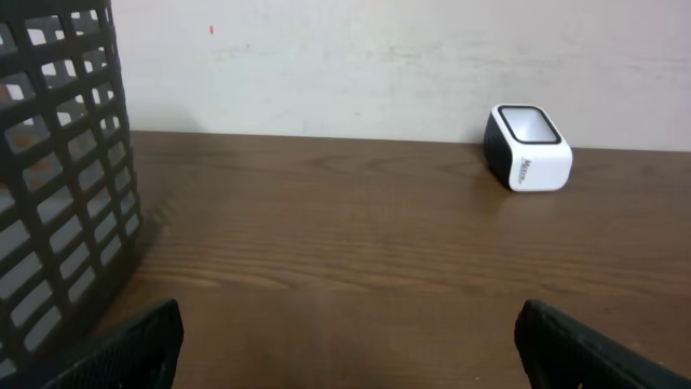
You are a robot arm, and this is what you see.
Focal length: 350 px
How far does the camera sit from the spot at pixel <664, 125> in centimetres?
That's 61.5 cm.

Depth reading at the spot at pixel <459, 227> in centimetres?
It's 41.1 cm away.

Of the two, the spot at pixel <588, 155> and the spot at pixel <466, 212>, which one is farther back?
the spot at pixel <588, 155>

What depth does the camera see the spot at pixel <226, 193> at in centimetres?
Its depth is about 44.7 cm.

